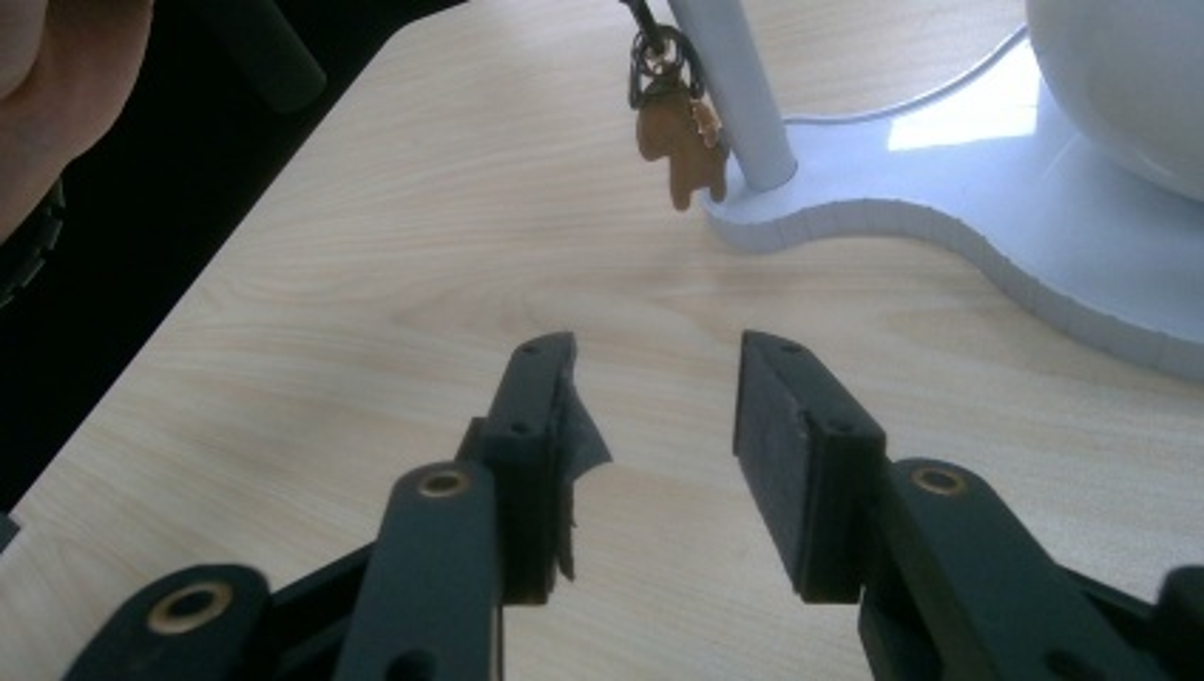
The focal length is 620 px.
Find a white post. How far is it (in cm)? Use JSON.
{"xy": [759, 163], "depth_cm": 22.2}
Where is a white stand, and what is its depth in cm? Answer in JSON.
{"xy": [966, 171], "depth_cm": 18.9}
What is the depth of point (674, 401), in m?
0.215
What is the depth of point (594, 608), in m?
0.187
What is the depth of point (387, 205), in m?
0.410
